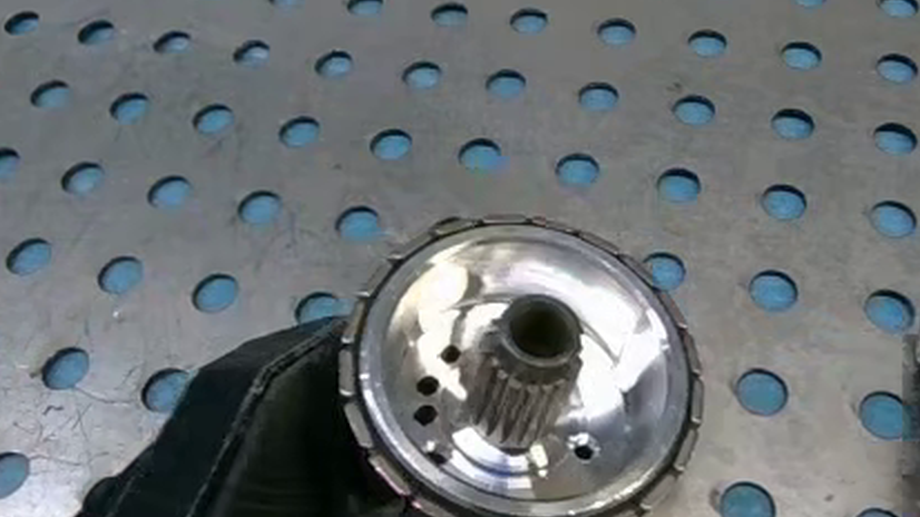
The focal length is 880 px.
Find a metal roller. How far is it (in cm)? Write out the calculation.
Position in the image: (524, 397)
Edge pixels: (365, 455), (689, 340)
Size in pixels = sqrt((689 - 365)^2 + (455 - 340)^2) = 344 px
True size: about 3.5 cm
Depth = focal length * true size / size in pixels = 880 * 3.5 / 344 = 9.0 cm
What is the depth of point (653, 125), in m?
0.135
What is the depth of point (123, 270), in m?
0.123
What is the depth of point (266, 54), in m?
0.148
